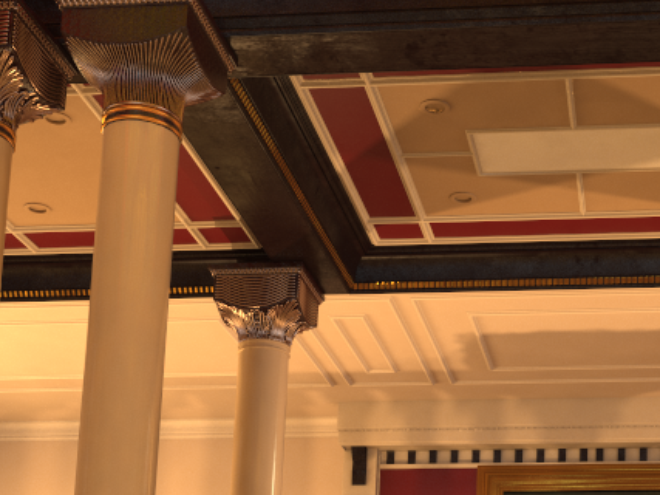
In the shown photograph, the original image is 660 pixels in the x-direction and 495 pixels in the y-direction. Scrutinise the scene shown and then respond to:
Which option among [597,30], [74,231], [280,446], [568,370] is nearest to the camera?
[597,30]

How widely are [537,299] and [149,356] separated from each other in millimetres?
5451

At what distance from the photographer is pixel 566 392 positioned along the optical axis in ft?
44.2

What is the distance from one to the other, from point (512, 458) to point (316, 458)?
218 centimetres

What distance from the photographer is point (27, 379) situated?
1408 cm

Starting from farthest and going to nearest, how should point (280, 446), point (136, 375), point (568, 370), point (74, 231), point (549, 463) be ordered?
1. point (549, 463)
2. point (568, 370)
3. point (74, 231)
4. point (280, 446)
5. point (136, 375)

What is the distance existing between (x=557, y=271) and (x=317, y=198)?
1893 millimetres

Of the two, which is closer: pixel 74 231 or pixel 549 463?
pixel 74 231

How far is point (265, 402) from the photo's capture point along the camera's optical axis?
9.52 m

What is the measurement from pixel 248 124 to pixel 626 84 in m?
2.11

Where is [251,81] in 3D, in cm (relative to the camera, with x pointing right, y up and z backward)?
(-42, 85, -783)

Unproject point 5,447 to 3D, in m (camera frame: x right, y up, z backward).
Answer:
(-3.59, -2.24, -15.59)

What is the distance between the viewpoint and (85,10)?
22.6ft

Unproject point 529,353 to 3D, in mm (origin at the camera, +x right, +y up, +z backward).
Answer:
(1814, -930, -12467)

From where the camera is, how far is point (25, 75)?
277 inches

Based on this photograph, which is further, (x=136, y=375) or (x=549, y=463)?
(x=549, y=463)

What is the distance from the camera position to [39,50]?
7.19 m

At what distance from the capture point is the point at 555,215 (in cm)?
941

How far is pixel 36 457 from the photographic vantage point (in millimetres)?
15454

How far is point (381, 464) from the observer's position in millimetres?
14230

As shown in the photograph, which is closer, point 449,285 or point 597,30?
point 597,30

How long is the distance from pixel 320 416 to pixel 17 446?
345 cm

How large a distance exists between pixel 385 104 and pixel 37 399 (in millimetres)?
7685
